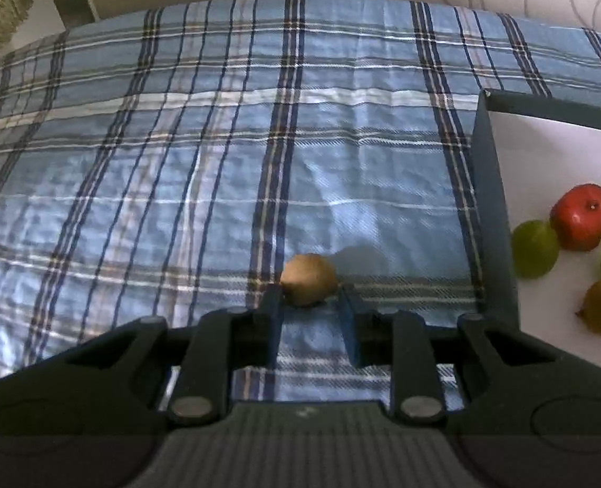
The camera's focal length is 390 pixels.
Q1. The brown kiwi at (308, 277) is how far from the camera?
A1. around 6.2 inches

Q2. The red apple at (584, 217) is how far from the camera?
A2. around 5.9 inches

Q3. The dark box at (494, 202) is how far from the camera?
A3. around 6.2 inches

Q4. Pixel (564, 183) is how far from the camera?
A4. around 7.4 inches

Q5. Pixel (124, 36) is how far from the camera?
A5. around 11.5 inches

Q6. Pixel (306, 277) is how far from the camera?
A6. around 6.2 inches

